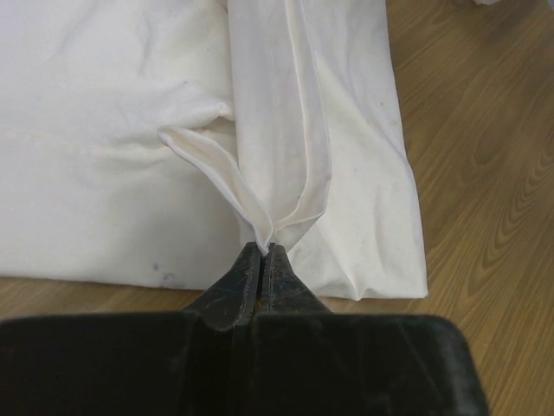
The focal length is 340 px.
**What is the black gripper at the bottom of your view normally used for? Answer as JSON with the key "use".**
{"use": "grasping and holding objects"}

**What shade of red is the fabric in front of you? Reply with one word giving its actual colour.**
White

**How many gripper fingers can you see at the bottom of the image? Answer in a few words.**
Two gripper fingers.

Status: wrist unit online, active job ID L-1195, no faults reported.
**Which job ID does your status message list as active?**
The active job ID is L-1195.

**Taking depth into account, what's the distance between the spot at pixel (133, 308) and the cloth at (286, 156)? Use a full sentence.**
The vector from the spot at pixel (133, 308) to the cloth at (286, 156) has a length of 12.2 cm.

